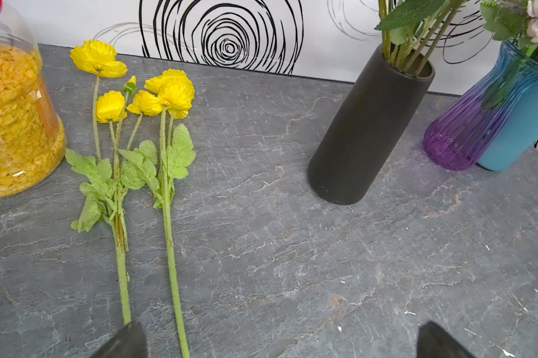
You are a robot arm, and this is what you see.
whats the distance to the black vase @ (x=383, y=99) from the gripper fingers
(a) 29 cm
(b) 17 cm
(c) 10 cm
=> a
